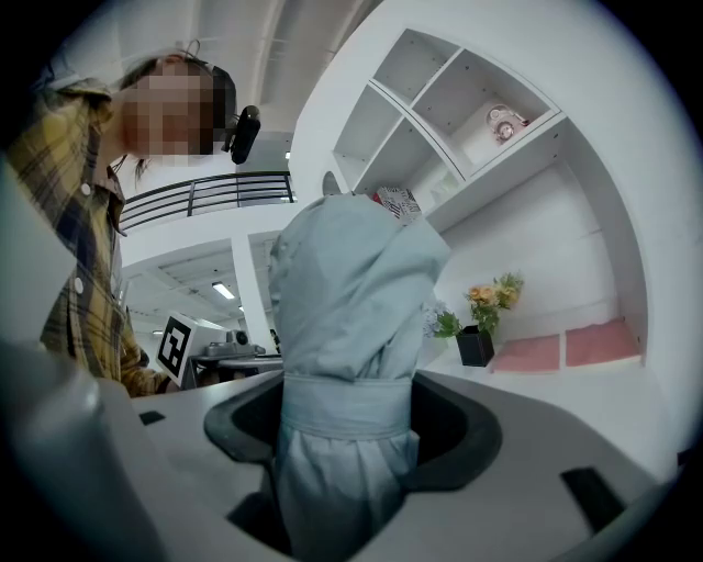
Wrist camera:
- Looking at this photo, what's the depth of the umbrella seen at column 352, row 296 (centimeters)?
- Maybe 7.9 centimeters.
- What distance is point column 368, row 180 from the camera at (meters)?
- 0.651 meters, roughly.
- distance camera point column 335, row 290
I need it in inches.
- Maybe 3.1 inches.
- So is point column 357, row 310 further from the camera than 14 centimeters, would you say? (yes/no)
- No.
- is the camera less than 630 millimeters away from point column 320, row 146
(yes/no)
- No.
